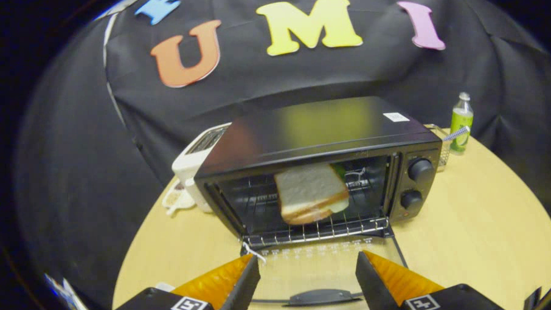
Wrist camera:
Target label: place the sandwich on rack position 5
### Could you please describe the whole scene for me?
A dark toaster oven with its door open sits on a light wooden table, with a sandwich inside it. A white appliance stands to the left and a green bottle to the right, in front of a black backdrop with colourful letters. Two gripper fingers with orange parts reach in from the bottom of the view.

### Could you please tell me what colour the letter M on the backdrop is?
Yellow.

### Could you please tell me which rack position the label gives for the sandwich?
The label gives rack position 5 for the sandwich.

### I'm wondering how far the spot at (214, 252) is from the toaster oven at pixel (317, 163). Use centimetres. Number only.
29.2

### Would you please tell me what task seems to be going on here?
A gripper seems to be putting a sandwich into a toaster oven or taking it out.

